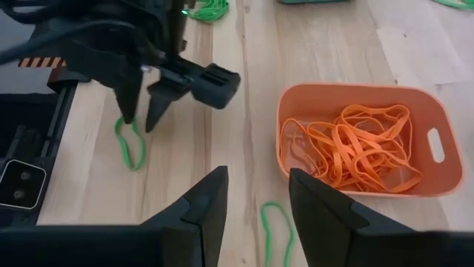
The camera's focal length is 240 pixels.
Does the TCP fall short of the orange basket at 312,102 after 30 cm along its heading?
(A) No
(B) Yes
A
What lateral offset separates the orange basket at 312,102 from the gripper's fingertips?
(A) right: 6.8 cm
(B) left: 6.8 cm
A
